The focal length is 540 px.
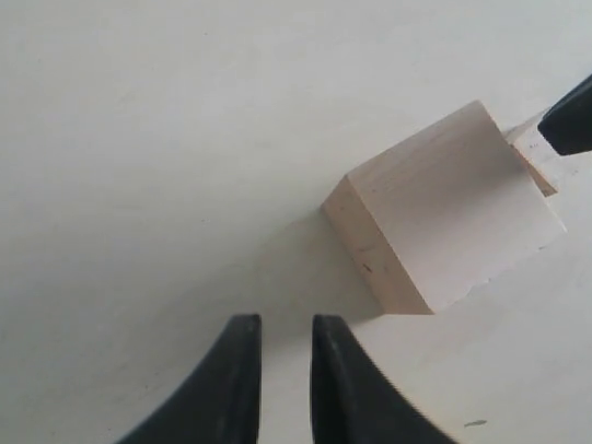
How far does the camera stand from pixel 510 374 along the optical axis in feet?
1.081

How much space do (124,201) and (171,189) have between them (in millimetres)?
28

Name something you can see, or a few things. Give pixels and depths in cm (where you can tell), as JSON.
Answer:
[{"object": "small cube", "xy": [535, 154]}, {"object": "large cube", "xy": [453, 209], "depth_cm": 25.8}]

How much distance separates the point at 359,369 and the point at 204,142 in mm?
257

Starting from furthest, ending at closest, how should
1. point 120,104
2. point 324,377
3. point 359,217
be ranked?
point 120,104 > point 359,217 > point 324,377

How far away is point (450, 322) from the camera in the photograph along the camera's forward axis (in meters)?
0.330

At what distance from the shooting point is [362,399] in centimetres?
8.3

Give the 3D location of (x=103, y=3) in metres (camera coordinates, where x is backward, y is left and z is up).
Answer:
(-0.335, 0.120, 0.137)

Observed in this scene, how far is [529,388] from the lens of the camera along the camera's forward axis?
32.9cm

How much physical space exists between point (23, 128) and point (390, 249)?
225mm

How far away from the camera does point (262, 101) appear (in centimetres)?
33.8

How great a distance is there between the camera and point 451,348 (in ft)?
1.075

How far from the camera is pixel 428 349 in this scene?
1.069 feet

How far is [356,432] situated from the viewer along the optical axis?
0.074m

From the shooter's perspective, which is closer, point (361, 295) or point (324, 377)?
point (324, 377)

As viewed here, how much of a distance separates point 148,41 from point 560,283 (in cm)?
29.9

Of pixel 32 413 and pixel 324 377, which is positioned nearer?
pixel 324 377

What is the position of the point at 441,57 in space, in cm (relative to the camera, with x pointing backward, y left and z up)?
(-35.8, -9.6, 10.9)
